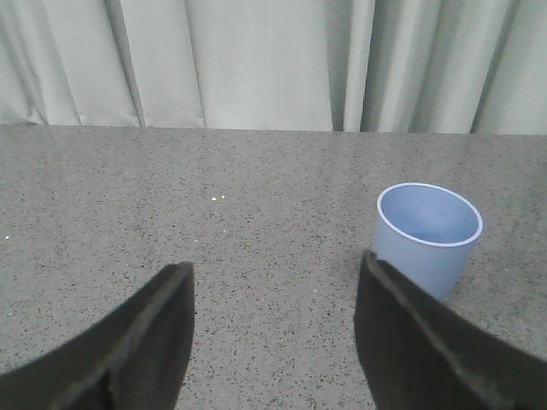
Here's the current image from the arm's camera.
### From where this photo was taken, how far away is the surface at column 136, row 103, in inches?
25.2 inches or so.

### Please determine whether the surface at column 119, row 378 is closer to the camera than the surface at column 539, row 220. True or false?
true

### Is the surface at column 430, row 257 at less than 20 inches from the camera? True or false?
true

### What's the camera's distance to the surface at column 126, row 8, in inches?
I'd say 21.4 inches.

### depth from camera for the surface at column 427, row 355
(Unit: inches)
Estimated at 3.1 inches.

